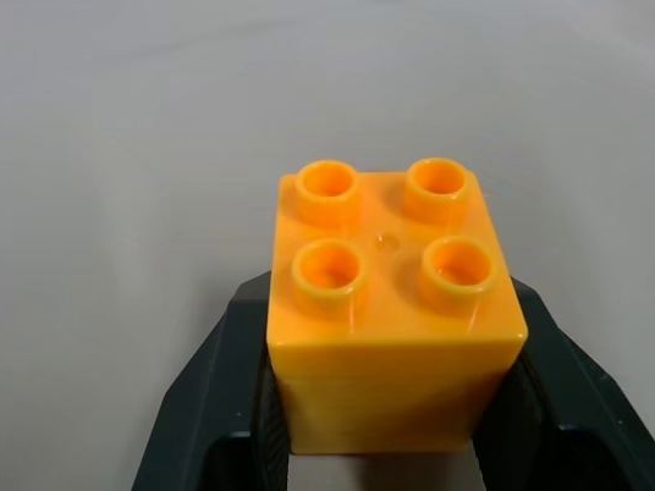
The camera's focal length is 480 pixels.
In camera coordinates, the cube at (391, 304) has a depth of 6.4 cm.
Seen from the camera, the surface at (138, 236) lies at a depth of 12.0 cm.
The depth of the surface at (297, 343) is 6.1 cm.
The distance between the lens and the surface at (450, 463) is 8.0 cm.
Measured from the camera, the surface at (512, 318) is 6.3 cm away.
